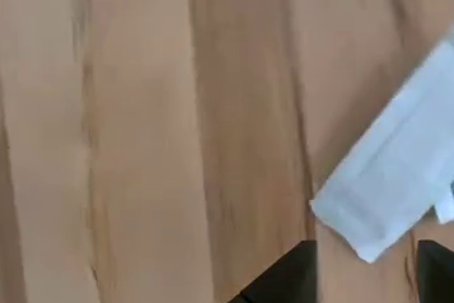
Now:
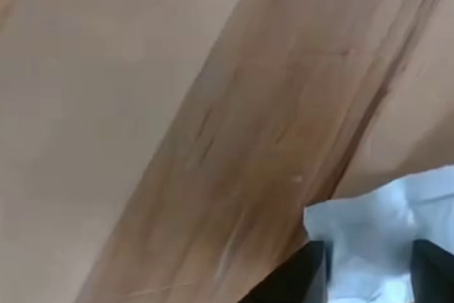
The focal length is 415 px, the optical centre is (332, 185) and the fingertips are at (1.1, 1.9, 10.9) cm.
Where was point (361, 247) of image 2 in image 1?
[354, 206]
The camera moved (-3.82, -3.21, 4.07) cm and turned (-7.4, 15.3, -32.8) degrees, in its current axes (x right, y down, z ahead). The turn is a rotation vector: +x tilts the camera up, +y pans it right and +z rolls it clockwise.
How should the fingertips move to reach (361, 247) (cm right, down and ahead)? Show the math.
Match in image 1: (354, 206)
Lens distortion: small
Without the rotation = (354, 206) rotated by (7.4, -15.3, 32.8) degrees = (248, 132)
Parallax in y = 132 − 247 = -115 px
Pixels from centre = 132 − 185 = -53 px
Depth = (focal length × move down − pixels from centre × move ahead) ÷ parallax = (415 × (-3.21) − (-53) × 4.07) ÷ (-115) = (-1332.15 − (-215.71)) ÷ (-115) = -1116.44 ÷ (-115) = 9.7 cm
Right of the camera = (x − centre x) × depth ÷ focal length = (361 − 332) × 9.7 ÷ 415 = 0.7 cm
Down from the camera = (y − centre y) × depth ÷ focal length = (247 − 185) × 9.7 ÷ 415 = 1.4 cm
Offset = (right, down, depth) − fingertips = (0.7, 1.4, 9.7) − (1.1, 1.9, 10.9) = (-0.4, -0.5, -1.2) cm
Between the fingers? yes
